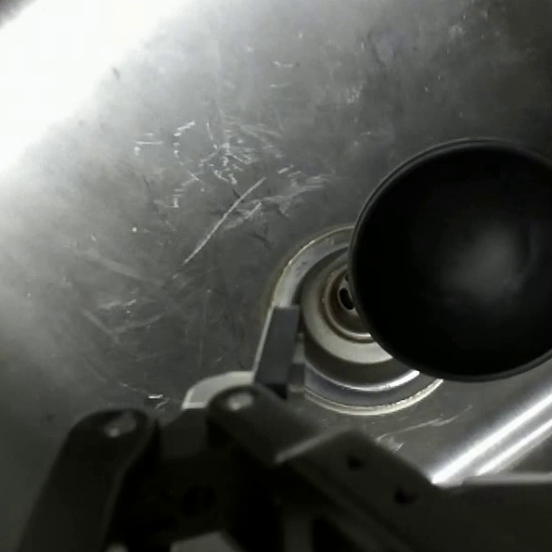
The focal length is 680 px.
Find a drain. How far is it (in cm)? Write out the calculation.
Position in the image: (357, 382)
Edges: (296, 253), (386, 412)
Size in the image = √((386 − 296)² + (412 − 253)²) = 183 px
True size ≈ 11.1 cm
Depth = focal length × true size / size in the image = 680 × 11.1 / 183 = 41.2 cm
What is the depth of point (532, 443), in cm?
39.3
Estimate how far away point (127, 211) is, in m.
0.365
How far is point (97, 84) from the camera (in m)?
0.346
